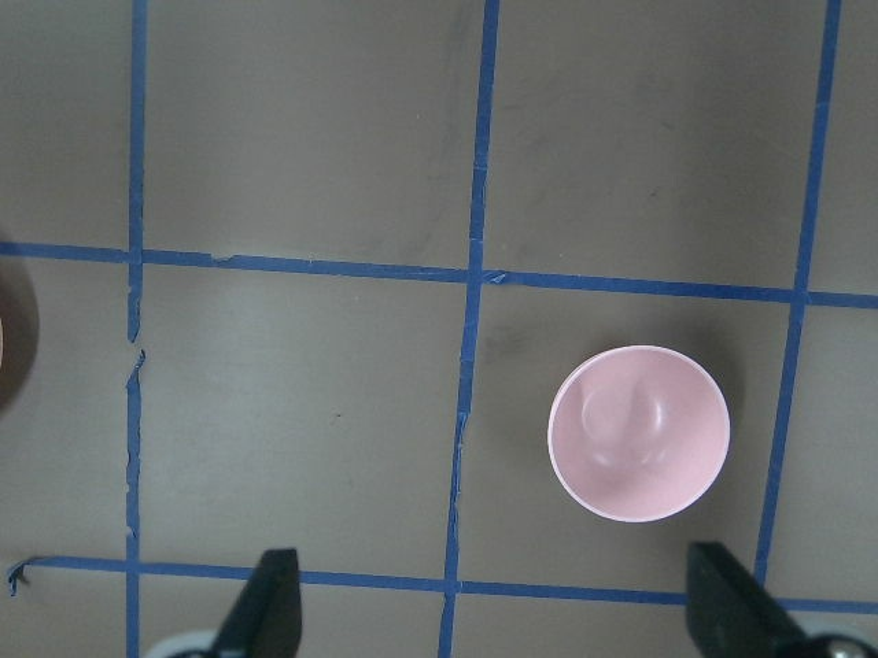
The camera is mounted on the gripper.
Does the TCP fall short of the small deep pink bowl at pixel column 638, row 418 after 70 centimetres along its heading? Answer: nope
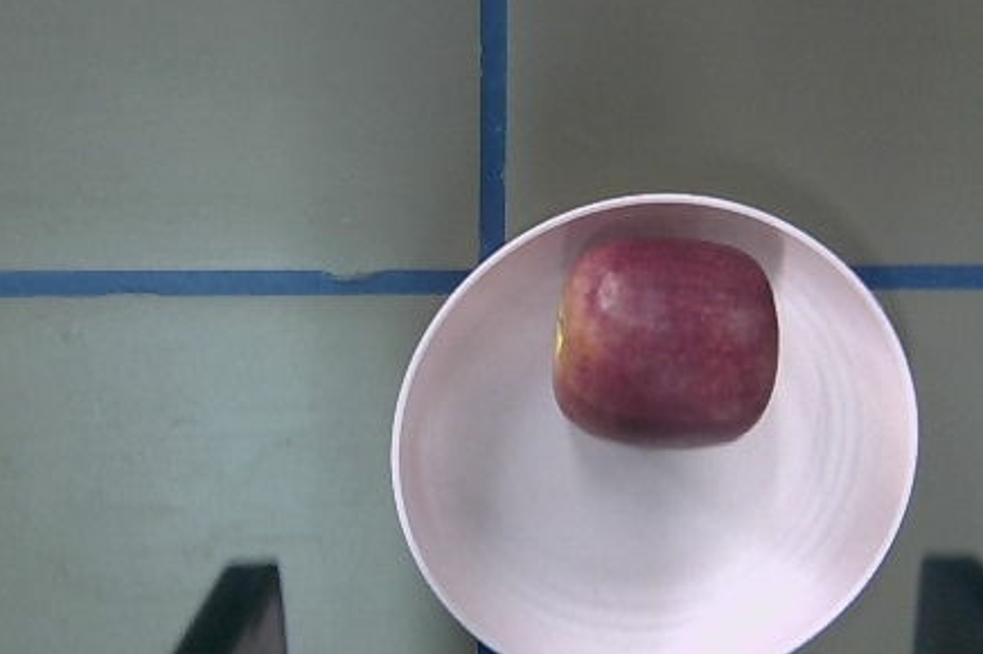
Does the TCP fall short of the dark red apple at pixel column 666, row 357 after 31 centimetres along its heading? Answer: nope
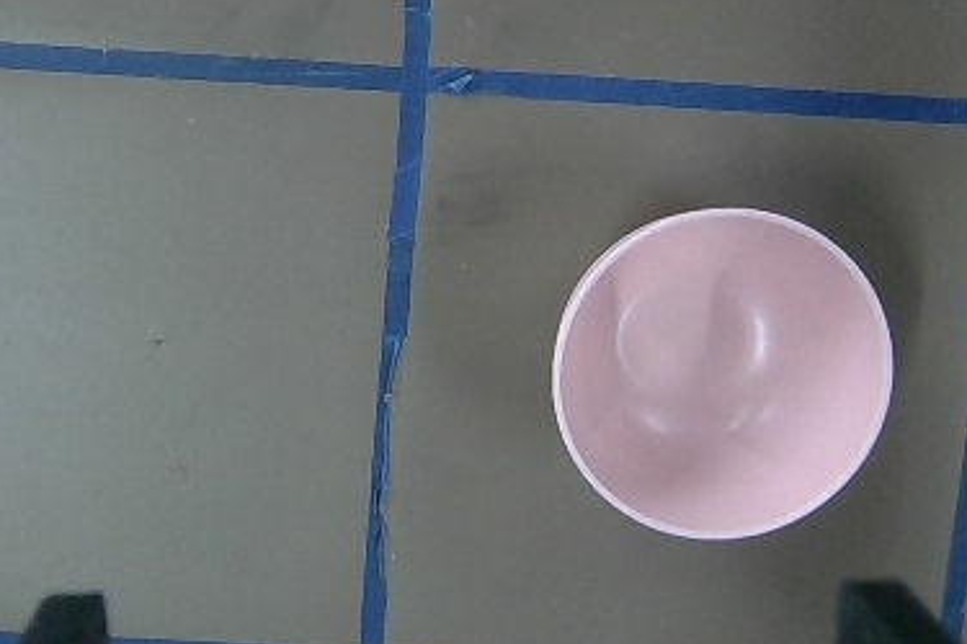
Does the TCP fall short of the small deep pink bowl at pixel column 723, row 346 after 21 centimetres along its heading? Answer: yep
